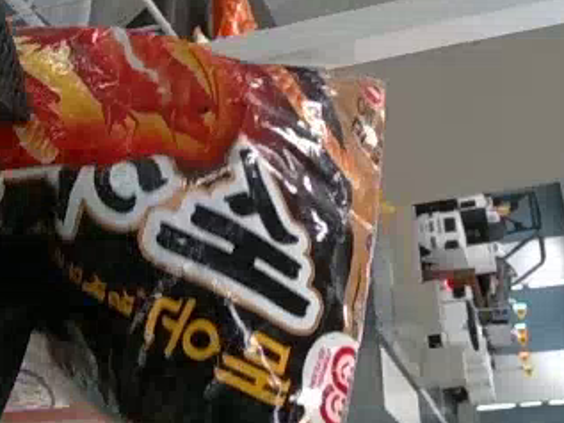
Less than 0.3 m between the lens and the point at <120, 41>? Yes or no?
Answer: yes
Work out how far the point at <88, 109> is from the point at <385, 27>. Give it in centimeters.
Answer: Around 13.3 cm.
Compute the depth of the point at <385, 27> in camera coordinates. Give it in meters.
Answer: Roughly 0.254 m from the viewpoint.
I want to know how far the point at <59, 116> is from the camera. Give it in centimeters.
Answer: It's roughly 15.9 cm from the lens.
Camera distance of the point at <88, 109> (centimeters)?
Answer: It's about 15.9 cm away.
